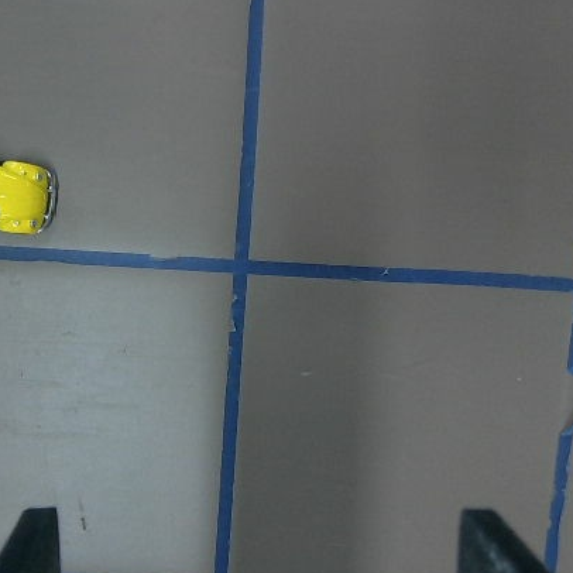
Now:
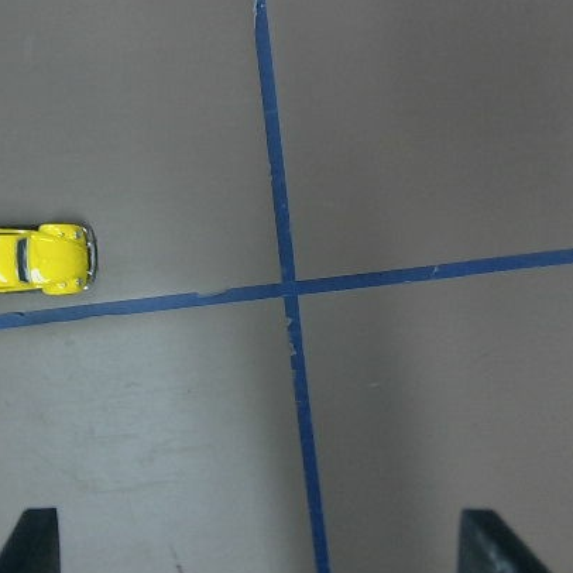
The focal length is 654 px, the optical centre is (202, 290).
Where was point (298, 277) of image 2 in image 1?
[251, 256]
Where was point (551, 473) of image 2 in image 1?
[461, 489]
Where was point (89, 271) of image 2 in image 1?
[46, 215]
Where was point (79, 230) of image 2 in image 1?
[43, 173]
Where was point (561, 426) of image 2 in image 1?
[478, 445]
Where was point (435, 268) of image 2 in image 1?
[384, 271]
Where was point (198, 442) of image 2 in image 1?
[125, 401]
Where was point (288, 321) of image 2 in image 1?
[234, 297]
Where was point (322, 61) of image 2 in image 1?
[310, 48]
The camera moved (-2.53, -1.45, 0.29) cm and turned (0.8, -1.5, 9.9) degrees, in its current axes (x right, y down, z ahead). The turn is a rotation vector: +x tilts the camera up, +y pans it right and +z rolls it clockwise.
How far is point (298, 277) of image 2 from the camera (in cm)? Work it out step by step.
Same point in image 1: (251, 256)
Lens distortion: small
With the camera's turn undone = (251, 256) rotated by (-0.8, 1.5, -9.9) degrees = (262, 256)
Disparity in x = 262 − 298 = -36 px
Pixels from centre = 262 − 202 = 60 px
Depth = (focal length × move right − pixels from centre × move ahead) / disparity = (654 × (-2.53) − 60 × 0.29) / (-36) = (-1654.62 − 17.4) / (-36) = -1672.02 / (-36) = 46.4 cm
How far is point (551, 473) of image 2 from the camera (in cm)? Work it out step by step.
Same point in image 1: (461, 489)
Lens distortion: small
With the camera's turn undone = (461, 489) rotated by (-0.8, 1.5, -9.9) degrees = (514, 452)
Disparity in x = 514 − 551 = -37 px
Pixels from centre = 514 − 202 = 312 px
Depth = (focal length × move right − pixels from centre × move ahead) / disparity = (654 × (-2.53) − 312 × 0.29) / (-37) = (-1654.62 − 90.48) / (-37) = -1745.1 / (-37) = 47.2 cm
